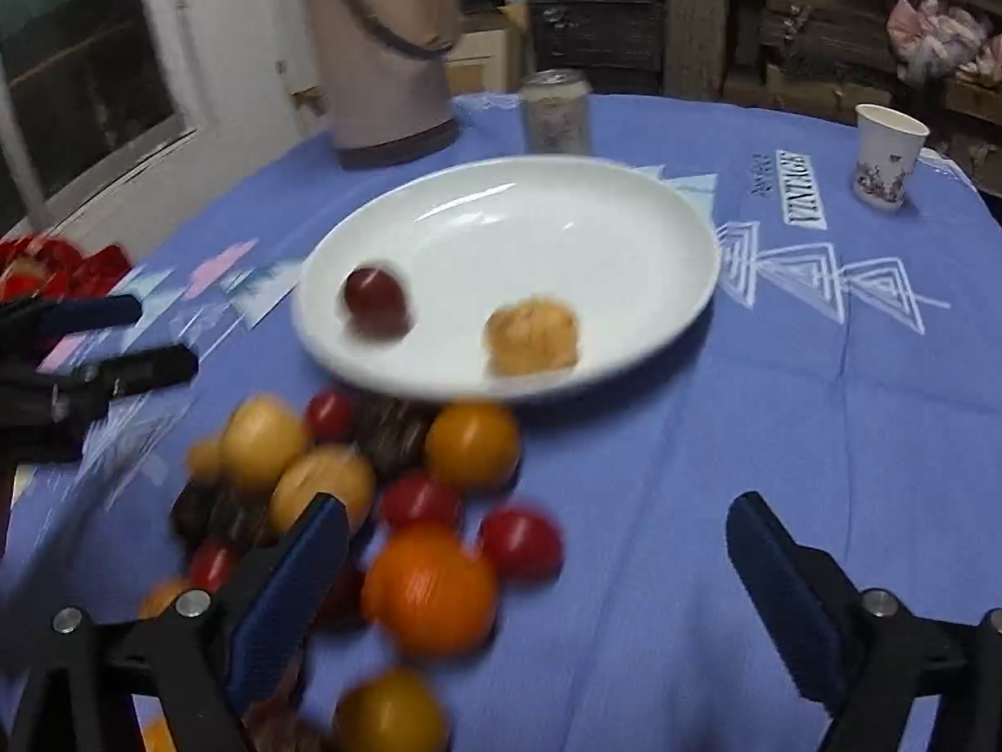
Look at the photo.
- Determine whether the dark red plum is narrower than 0.01 m. Format: JSON
- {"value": false}
- The tall beige thermos or the tan round fruit: which one is nearer the camera? Format: JSON
- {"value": "tan round fruit"}
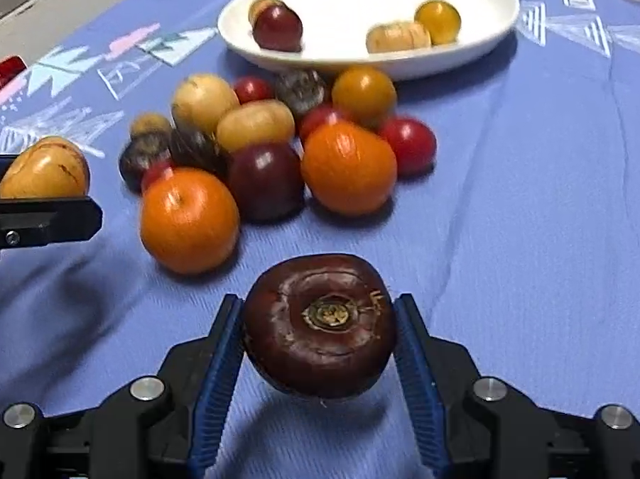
- Determine whether the dark maroon fruit is narrower than 0.07 m. Format: JSON
- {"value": true}
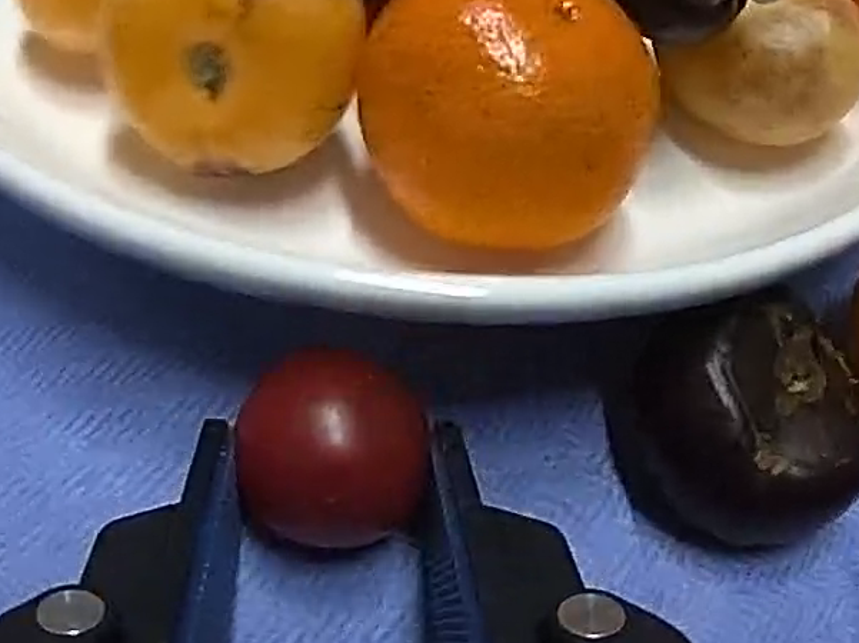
- Determine whether the red cherry tomato is narrower than 0.04 m. Format: JSON
- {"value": true}
